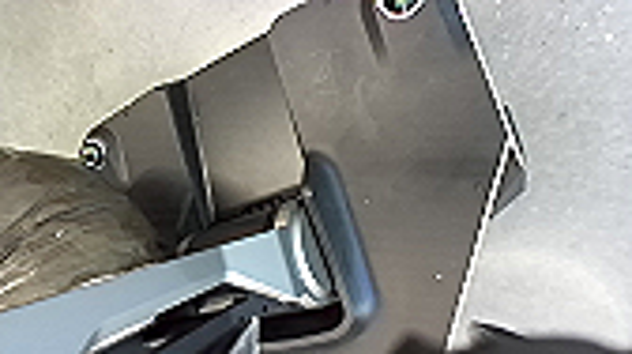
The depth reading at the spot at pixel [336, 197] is 401 mm.
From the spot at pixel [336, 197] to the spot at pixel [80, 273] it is 266 mm.
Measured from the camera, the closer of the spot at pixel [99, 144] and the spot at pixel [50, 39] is the spot at pixel [99, 144].
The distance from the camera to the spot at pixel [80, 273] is 315 mm.
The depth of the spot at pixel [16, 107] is 1021 mm.
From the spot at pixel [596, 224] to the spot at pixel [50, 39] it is 1335 mm.
